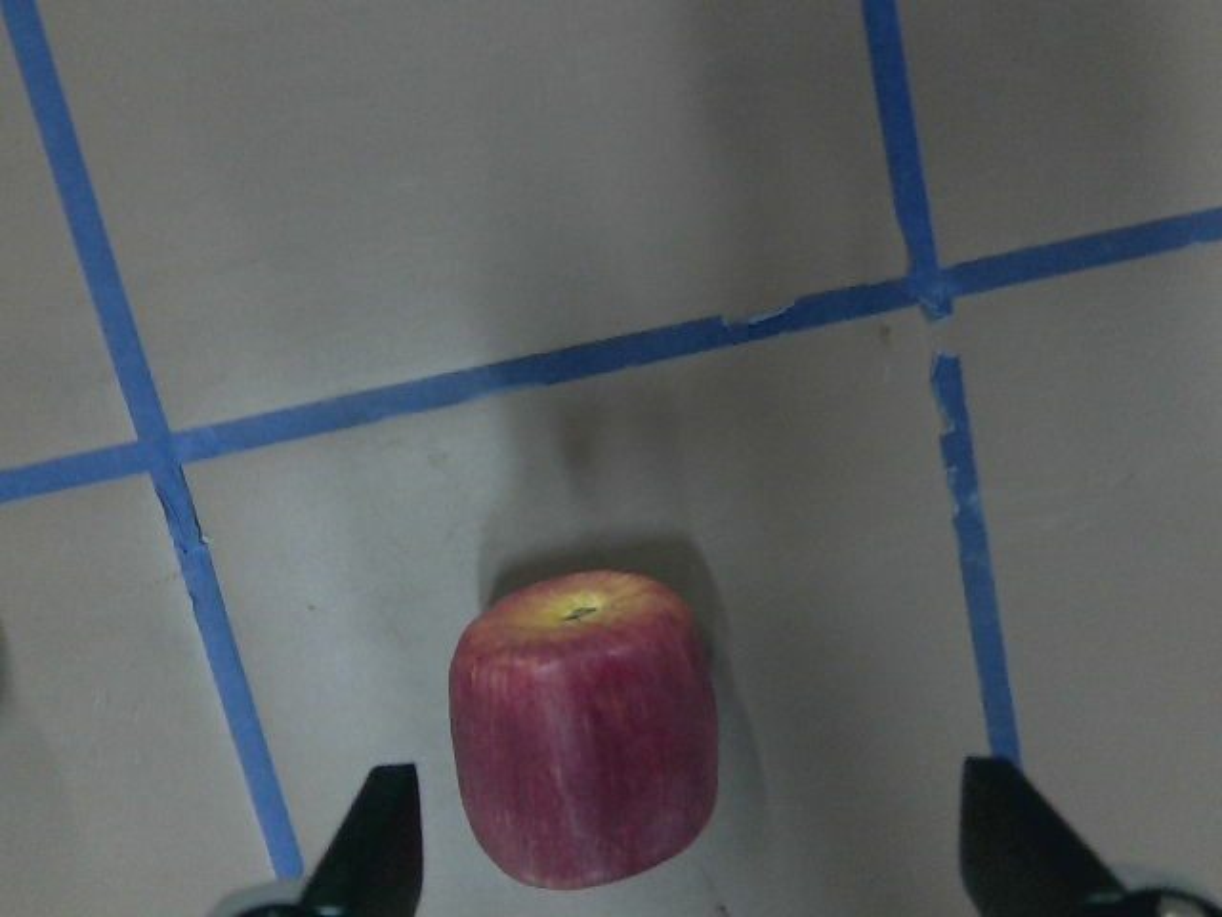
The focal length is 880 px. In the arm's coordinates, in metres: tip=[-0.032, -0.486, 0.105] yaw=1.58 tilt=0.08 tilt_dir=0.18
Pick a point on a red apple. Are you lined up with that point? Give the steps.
Red apple: at (583, 711)
Where the gripper would land: (662, 645)
Offset right in the picture ≈ -0.020 m
Offset up in the picture ≈ -0.011 m
Picture right, in the arm's axes = (cos(yaw), sin(yaw)) = (cos(1.58), sin(1.58)) = (-0.009, 1.000)
Picture up, in the arm's axes = (-sin(yaw), cos(yaw)) = (-1.000, -0.009)
Move = offset right × picture right + offset up × picture up = -0.020 × (-0.009, 1.000) + (-0.011) × (-1.000, -0.009) = (0.011, -0.020) m
Goal = tip + move = (-0.032, -0.486) + (0.011, -0.020) = (-0.021, -0.506) m
Distance to move = √(0.011² + (-0.020)²) = 0.023 m
Lined up (within 0.02 m)? 0.023 ≥ 0.02, so no
